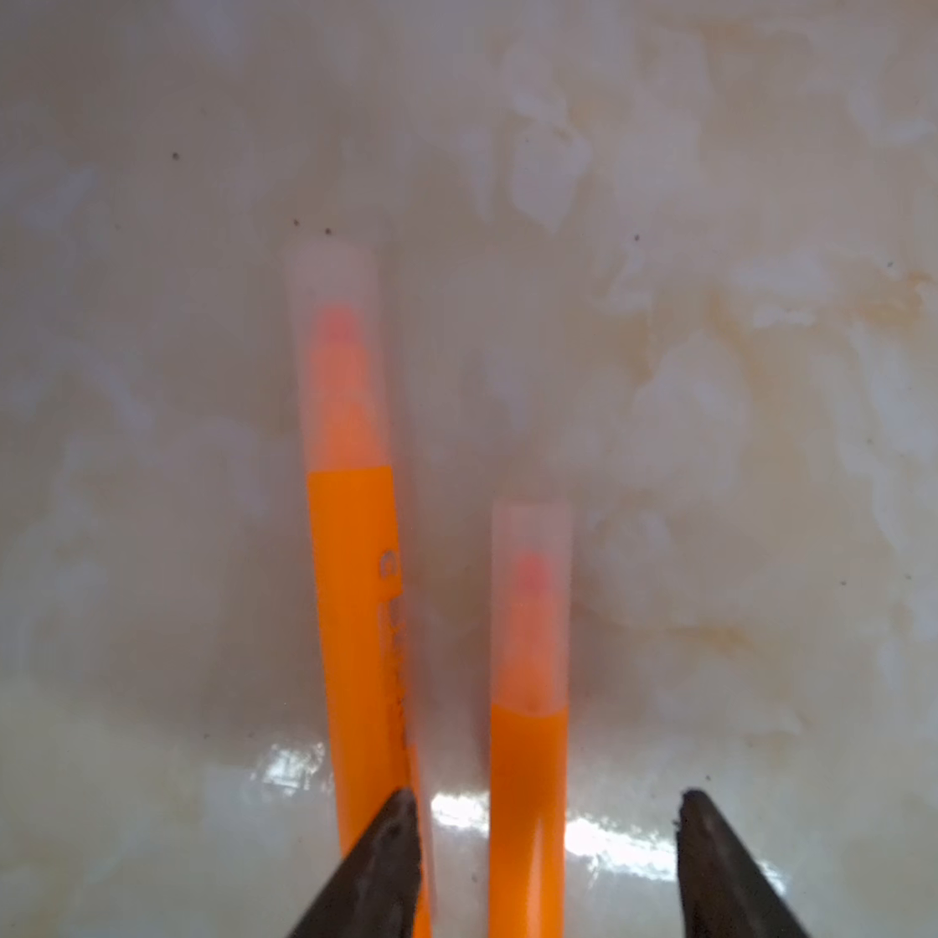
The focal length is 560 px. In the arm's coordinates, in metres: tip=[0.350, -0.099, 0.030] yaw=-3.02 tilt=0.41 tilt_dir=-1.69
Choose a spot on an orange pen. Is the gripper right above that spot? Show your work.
Orange pen: pixel (333, 295)
Spot straight below the gripper: (541, 778)
Offset right in the picture ≈ -0.038 m
Offset up in the picture ≈ 0.085 m
Picture right, in the arm's axes = (cos(yaw), sin(yaw)) = (cos(-3.02), sin(-3.02)) = (-0.993, -0.121)
Picture up, in the arm's axes = (-sin(yaw), cos(yaw)) = (0.121, -0.993)
Move = offset right · picture right + offset up · picture up = -0.038 · (-0.993, -0.121) + 0.085 · (0.121, -0.993) = (0.048, -0.080) m
Target = tip + move = (0.350, -0.099) + (0.048, -0.080) = (0.398, -0.179) m
Distance to move = √(0.048² + (-0.080)²) = 0.093 m
Lined up (within 0.02 m)? 0.093 ≥ 0.02, so no
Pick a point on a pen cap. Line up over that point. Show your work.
Pen cap: pixel (528, 525)
Spot straight below the gripper: (541, 778)
Offset right in the picture ≈ -0.002 m
Offset up in the picture ≈ 0.045 m
Picture right, in the arm's axes = (cos(yaw), sin(yaw)) = (cos(-3.02), sin(-3.02)) = (-0.993, -0.121)
Picture up, in the arm's axes = (-sin(yaw), cos(yaw)) = (0.121, -0.993)
Move = offset right · picture right + offset up · picture up = -0.002 · (-0.993, -0.121) + 0.045 · (0.121, -0.993) = (0.007, -0.044) m
Target = tip + move = (0.350, -0.099) + (0.007, -0.044) = (0.357, -0.143) m
Distance to move = √(0.007² + (-0.044)²) = 0.045 m
Lined up before moving (within 0.02 m)? 0.045 ≥ 0.02, so no
